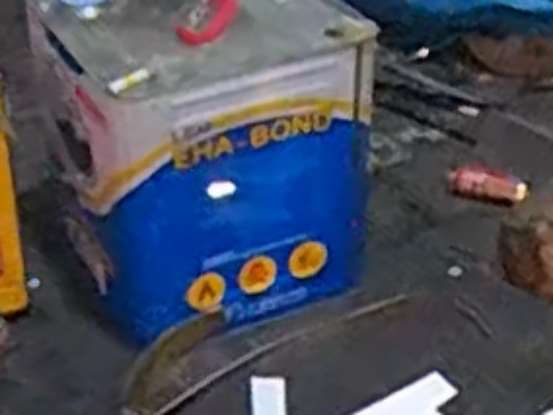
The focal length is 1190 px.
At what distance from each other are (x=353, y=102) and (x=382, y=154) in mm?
361

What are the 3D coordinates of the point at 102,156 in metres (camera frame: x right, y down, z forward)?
(-0.136, -0.039, 0.929)

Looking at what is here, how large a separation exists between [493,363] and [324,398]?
148 millimetres

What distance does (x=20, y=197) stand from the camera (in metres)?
0.98

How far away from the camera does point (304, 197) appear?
1.00m

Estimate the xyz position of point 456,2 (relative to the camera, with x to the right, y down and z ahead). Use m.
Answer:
(0.208, -0.236, 1.392)

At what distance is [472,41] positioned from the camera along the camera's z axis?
4.572 ft

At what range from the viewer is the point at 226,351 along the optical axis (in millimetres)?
1000

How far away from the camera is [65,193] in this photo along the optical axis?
1.01 meters

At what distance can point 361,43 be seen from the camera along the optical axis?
0.95 m

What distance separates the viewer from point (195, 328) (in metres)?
1.01

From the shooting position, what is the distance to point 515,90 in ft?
4.57

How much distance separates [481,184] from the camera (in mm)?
1208

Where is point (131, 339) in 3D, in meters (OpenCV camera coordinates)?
(-0.121, 0.110, 0.983)

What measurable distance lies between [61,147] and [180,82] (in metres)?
0.13
